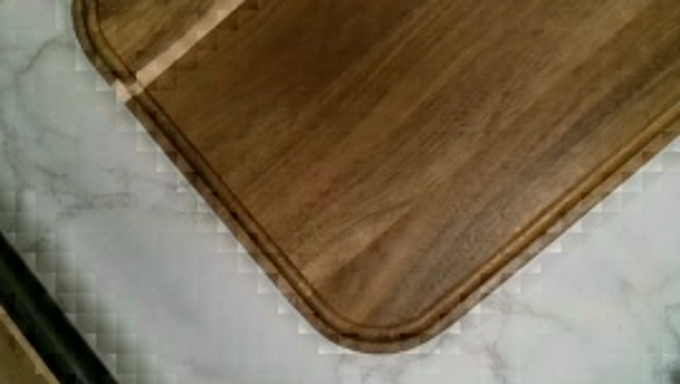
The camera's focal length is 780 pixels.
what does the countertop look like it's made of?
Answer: It looks like white marble, or a marble-look surface, with faint grey veins.
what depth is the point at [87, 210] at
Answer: The point at [87, 210] has a depth from the camera of 48.3 cm.
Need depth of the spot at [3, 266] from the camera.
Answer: The spot at [3, 266] lies at roughly 39.5 cm from the camera.
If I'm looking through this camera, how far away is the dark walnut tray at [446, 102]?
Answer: The camera is separated from the dark walnut tray at [446, 102] by 44.3 cm.
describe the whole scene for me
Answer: A brown board with rounded corners and a groove along its edge lies at an angle on a pale, grey-veined surface, running out of frame at the top and right. A lighter strip crosses it near the upper left. A dark diagonal band with a tan area beside it shows at the lower left.
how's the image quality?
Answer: Soft and low-res, with blocky compression artifacts.
